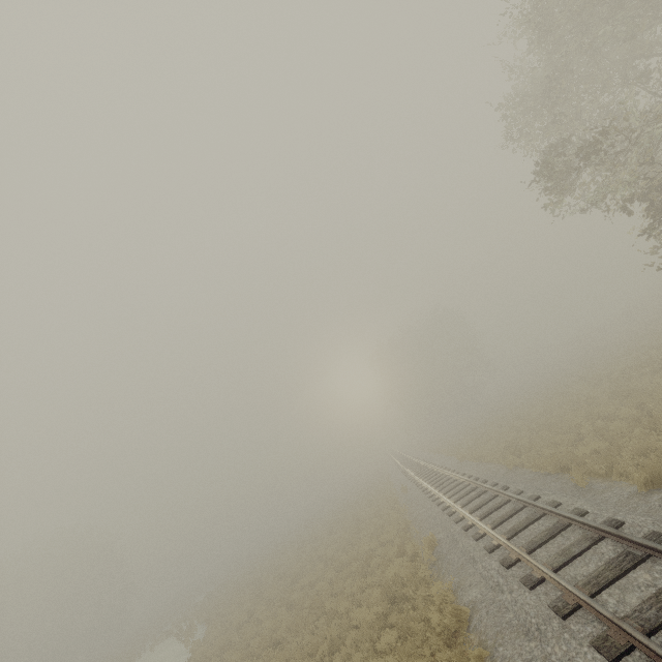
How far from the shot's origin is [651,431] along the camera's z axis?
1117 centimetres

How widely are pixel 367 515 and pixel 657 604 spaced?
23.7 m

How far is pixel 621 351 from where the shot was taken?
84.4ft

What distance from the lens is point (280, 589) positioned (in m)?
20.0

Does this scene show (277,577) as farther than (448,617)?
Yes

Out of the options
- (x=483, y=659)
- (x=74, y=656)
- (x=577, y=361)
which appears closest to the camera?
(x=483, y=659)

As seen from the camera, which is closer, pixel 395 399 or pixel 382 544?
pixel 382 544

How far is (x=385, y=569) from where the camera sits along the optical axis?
13.4 m

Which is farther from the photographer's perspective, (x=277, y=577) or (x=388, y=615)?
(x=277, y=577)

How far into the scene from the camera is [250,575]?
3284cm

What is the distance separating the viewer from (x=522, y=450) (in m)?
17.5

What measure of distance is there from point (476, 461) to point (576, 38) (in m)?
21.1

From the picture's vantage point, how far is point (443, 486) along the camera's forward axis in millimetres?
18703

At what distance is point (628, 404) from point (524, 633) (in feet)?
41.9

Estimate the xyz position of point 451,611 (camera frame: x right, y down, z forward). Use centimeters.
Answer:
(282, 658, 775)

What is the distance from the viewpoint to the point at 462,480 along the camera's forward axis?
57.1ft

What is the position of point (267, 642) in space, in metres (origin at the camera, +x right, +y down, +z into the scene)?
(-2.56, 12.57, 13.34)

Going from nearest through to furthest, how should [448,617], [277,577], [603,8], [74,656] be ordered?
[448,617] → [603,8] → [277,577] → [74,656]
